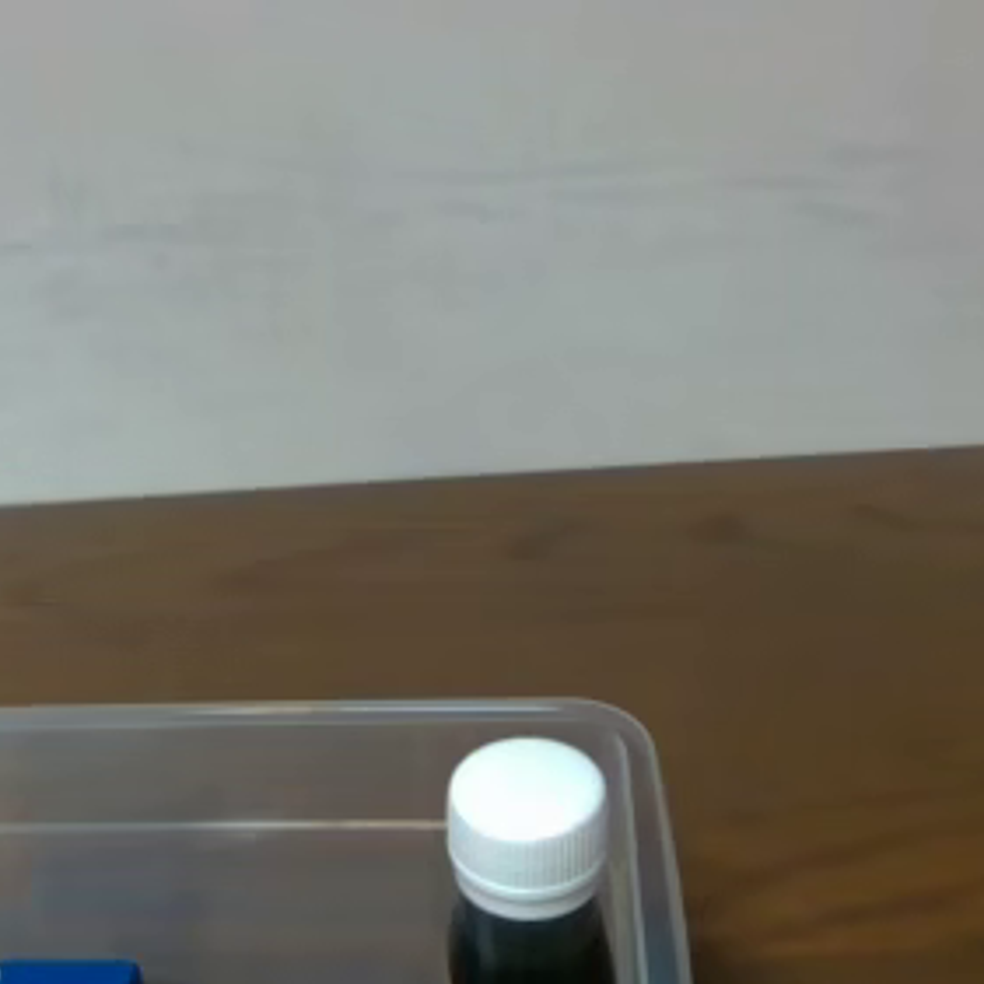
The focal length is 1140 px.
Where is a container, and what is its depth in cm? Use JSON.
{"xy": [204, 842], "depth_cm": 28.0}
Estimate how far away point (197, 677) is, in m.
0.453
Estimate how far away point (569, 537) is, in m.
0.536
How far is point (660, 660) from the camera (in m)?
0.443
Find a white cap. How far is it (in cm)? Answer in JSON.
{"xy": [530, 782], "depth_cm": 19.8}
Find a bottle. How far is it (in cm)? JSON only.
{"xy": [530, 950], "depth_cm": 19.8}
